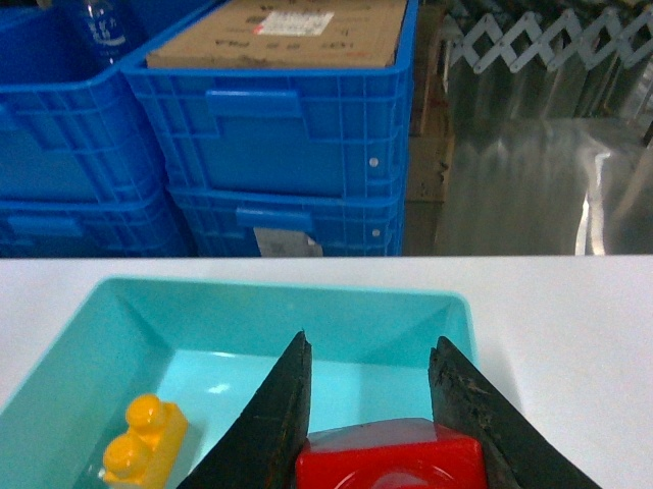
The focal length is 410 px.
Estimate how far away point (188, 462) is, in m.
0.33
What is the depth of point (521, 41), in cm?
121.0
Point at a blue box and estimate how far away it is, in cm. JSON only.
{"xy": [198, 343], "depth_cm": 40.7}
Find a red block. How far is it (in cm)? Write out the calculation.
Location: (406, 453)
Edges: (300, 453), (482, 453)
Span in the image = 482 - 300 = 182 px
Real span ~ 3.2 cm
Depth = focal length * real span / span in the image = 410 * 3.2 / 182 = 7.2 cm
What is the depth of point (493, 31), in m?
1.20
